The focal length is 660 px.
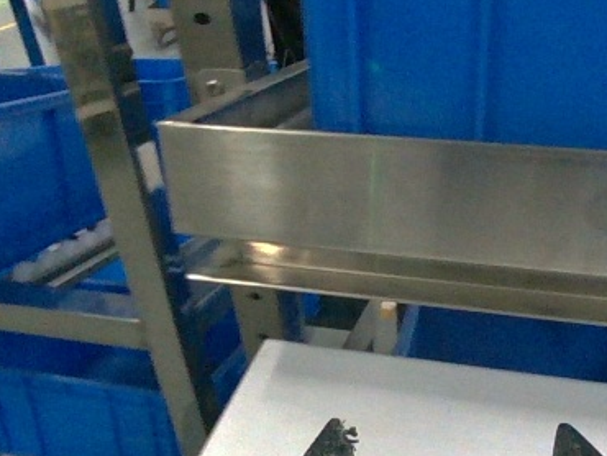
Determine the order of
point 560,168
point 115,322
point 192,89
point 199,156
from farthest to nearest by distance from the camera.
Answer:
point 115,322 → point 192,89 → point 199,156 → point 560,168

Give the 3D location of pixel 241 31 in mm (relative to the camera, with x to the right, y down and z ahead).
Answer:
(-44, -145, 514)

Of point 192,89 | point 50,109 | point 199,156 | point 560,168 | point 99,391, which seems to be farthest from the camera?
point 99,391

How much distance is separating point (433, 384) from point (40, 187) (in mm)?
564

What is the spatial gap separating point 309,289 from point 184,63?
216 millimetres

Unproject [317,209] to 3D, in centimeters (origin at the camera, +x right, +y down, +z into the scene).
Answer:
(0.9, -1.1, 39.9)

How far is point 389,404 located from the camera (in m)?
0.432

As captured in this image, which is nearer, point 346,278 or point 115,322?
point 346,278

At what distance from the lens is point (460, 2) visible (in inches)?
13.34

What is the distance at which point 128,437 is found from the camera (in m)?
0.958

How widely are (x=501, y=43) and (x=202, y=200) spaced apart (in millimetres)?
198

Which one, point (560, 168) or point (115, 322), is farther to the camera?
point (115, 322)

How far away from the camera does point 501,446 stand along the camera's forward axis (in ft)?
1.265

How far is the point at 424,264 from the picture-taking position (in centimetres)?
40.3

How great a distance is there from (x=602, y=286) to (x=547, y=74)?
0.423 ft

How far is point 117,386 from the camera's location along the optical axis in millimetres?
930

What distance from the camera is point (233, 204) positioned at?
414 mm

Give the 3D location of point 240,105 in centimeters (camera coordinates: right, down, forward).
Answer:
(-4.0, -7.9, 44.9)

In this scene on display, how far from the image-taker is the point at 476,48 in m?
0.346

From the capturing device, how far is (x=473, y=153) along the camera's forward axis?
349mm

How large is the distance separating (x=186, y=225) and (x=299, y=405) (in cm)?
14.2

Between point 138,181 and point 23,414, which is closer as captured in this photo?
point 138,181

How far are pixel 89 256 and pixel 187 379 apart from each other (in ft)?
0.848
